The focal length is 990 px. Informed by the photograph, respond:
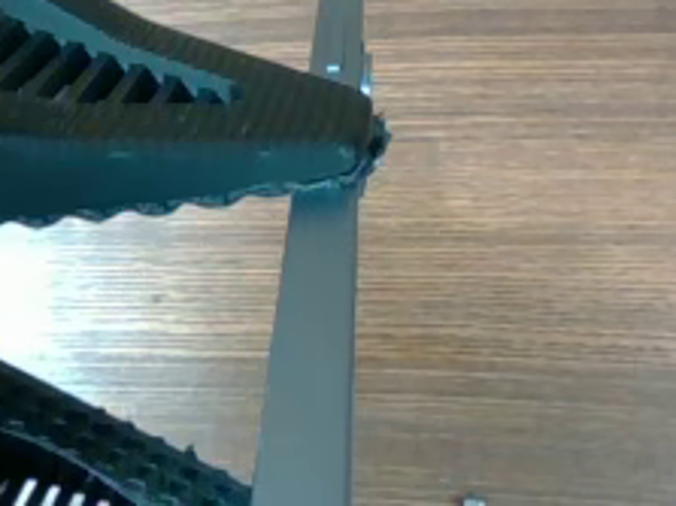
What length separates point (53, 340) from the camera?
448mm

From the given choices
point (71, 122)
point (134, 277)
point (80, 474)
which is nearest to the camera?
point (71, 122)

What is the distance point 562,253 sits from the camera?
1.461 feet

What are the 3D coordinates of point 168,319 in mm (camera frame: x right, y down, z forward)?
(-79, 31, 448)

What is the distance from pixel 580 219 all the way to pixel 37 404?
0.316 meters

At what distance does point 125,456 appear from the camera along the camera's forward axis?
171 mm

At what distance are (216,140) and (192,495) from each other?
0.260ft

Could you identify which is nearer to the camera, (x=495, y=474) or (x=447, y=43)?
(x=495, y=474)

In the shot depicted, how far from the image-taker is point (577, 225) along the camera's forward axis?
44.8 centimetres

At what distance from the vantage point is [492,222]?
0.451 m

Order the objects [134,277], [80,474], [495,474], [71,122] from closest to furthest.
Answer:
[71,122], [80,474], [495,474], [134,277]

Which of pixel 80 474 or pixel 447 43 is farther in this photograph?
pixel 447 43

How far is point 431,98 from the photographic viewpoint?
46.7 centimetres

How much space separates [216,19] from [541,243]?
19.1 cm

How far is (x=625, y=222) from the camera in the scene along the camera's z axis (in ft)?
1.468

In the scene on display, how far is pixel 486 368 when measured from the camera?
0.435 metres

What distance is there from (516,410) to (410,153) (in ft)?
0.409

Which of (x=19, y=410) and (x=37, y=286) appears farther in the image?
(x=37, y=286)

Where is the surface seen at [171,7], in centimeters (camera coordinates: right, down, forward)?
(-8.5, -12.4, 48.9)

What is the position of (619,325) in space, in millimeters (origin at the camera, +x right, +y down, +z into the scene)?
(119, 31, 436)

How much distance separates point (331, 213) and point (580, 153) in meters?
0.362

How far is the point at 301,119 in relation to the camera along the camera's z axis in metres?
0.114

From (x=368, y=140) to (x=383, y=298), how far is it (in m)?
0.331
